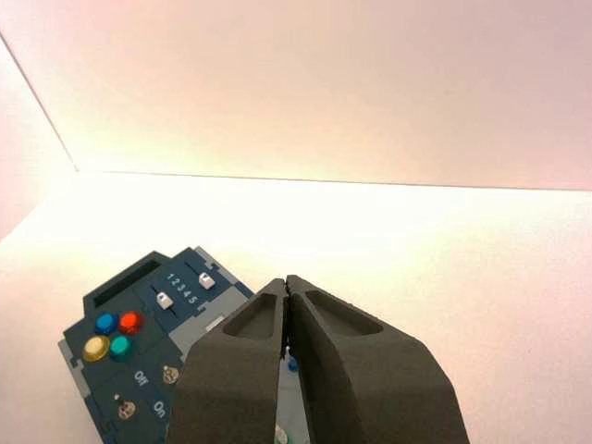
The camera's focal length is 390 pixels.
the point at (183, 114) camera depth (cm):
74.6
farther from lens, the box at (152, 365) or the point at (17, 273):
point at (17, 273)
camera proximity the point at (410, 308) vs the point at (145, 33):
point at (410, 308)
